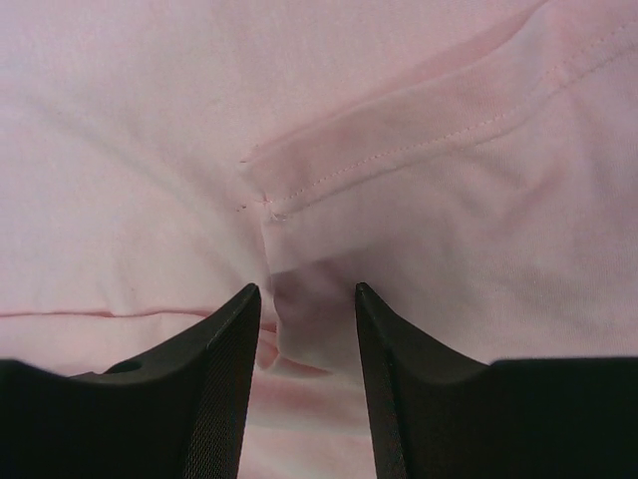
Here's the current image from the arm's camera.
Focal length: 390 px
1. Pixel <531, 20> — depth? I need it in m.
Looks like 0.113 m.
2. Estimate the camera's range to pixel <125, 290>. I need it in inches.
I'd say 7.0 in.
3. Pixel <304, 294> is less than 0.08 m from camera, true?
no
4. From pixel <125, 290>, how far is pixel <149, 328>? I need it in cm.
Approximately 2.1 cm.
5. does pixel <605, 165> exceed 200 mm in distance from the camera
no
